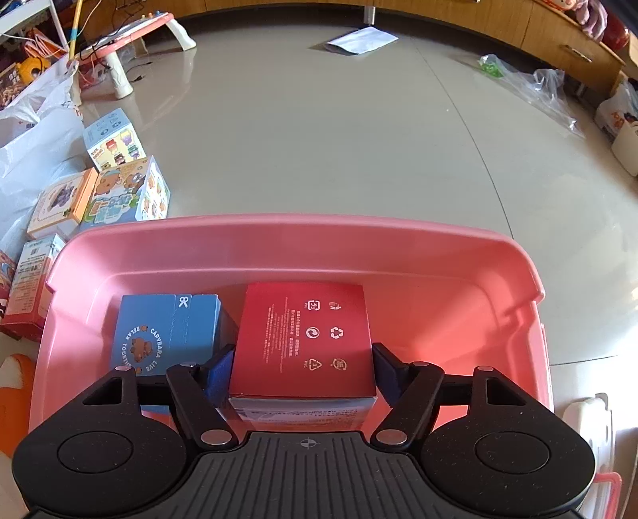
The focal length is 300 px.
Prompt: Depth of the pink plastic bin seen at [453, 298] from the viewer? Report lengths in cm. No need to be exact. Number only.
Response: 17

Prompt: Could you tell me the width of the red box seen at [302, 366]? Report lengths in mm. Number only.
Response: 57

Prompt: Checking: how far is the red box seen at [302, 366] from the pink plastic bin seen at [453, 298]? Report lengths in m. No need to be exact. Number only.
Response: 0.11

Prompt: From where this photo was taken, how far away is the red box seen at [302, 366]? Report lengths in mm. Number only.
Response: 116

